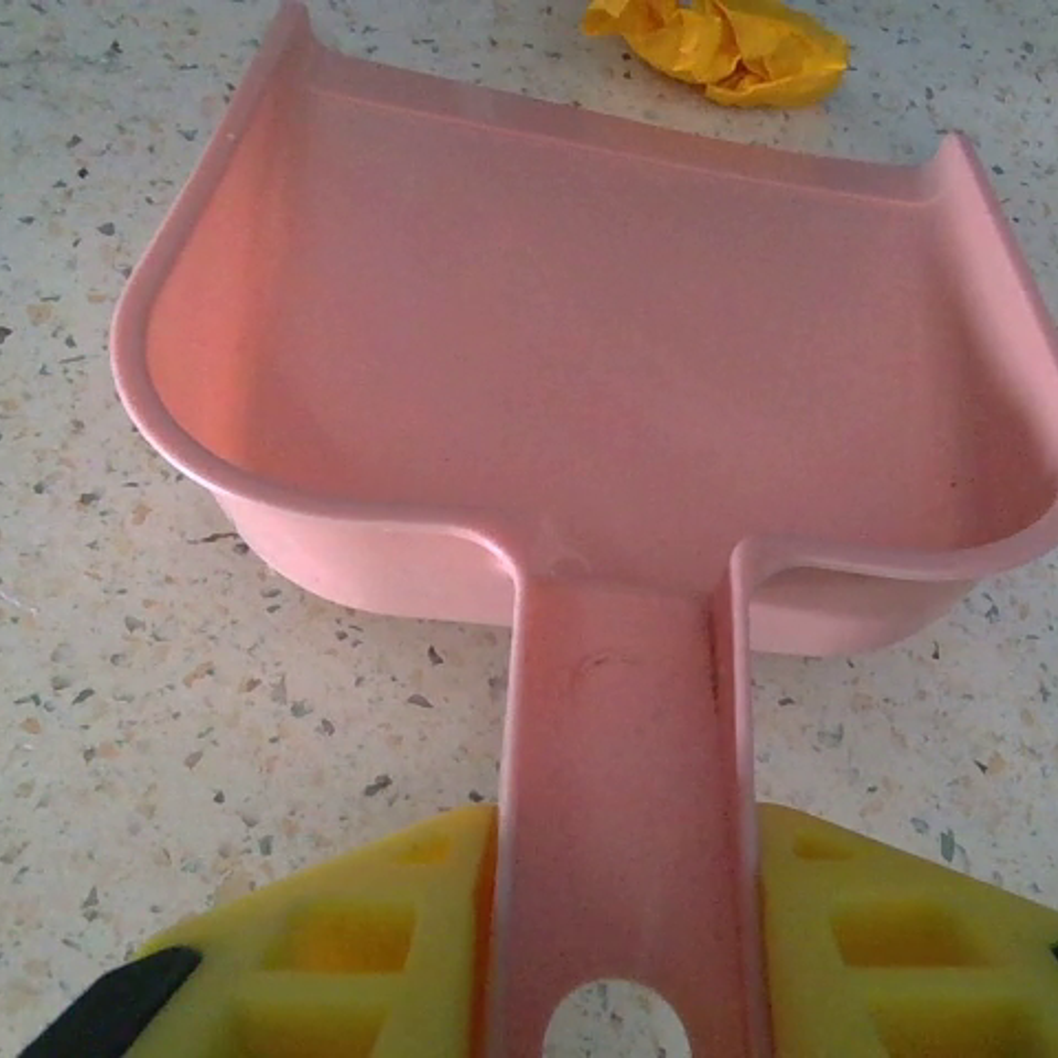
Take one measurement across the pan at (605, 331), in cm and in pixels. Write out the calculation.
Actual size ≈ 10.6 cm
Opposite edges: (136, 265), (820, 655)
Size in the image = sqrt((820 - 136)^2 + (655 - 265)^2) = 787 px
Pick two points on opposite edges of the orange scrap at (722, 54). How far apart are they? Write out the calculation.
Actual size ≈ 4.8 cm
Opposite edges: (633, 54), (847, 54)
Size in the image = 847 - 633 = 214 px
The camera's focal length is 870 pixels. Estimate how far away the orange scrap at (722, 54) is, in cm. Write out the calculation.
Distance from the camera = focal length * actual size / size in the image = 870 * 4.8 / 214 = 19.5 cm
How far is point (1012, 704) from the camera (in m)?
0.160
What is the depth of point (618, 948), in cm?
7.6
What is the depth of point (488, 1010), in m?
0.071
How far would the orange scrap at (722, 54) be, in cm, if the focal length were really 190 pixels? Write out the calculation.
Distance from the camera = focal length * actual size / size in the image = 190 * 4.8 / 214 = 4.3 cm
